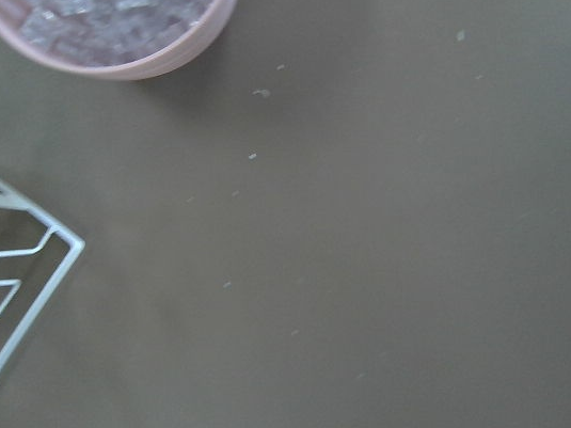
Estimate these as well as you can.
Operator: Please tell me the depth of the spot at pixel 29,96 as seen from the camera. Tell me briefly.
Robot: The camera is separated from the spot at pixel 29,96 by 43.2 centimetres.
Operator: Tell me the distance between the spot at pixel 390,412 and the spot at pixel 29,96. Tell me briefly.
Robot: Between the spot at pixel 390,412 and the spot at pixel 29,96, the distance is 39.9 centimetres.
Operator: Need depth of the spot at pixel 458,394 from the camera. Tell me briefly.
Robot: Seen from the camera, the spot at pixel 458,394 lies at a depth of 37.4 centimetres.
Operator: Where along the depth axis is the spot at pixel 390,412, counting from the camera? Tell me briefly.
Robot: The spot at pixel 390,412 is at a depth of 37.9 centimetres.
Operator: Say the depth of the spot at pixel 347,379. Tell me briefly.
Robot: The spot at pixel 347,379 appears at a camera distance of 38.4 centimetres.
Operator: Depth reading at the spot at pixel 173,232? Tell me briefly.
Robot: In this image, the depth of the spot at pixel 173,232 is roughly 40.9 centimetres.
